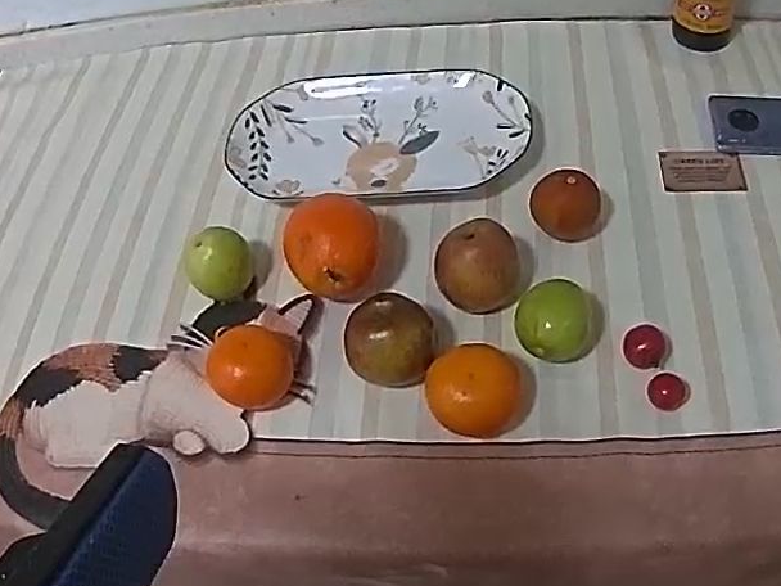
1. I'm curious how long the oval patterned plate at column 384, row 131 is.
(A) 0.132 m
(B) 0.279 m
(B) 0.279 m
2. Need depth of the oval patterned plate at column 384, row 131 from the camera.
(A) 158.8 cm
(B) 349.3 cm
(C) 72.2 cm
(C) 72.2 cm
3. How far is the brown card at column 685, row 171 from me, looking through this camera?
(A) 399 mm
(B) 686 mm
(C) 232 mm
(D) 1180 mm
(B) 686 mm
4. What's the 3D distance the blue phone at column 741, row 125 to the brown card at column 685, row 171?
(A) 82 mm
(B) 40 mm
(A) 82 mm
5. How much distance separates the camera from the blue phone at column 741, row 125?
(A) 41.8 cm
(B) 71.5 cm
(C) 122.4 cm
(B) 71.5 cm
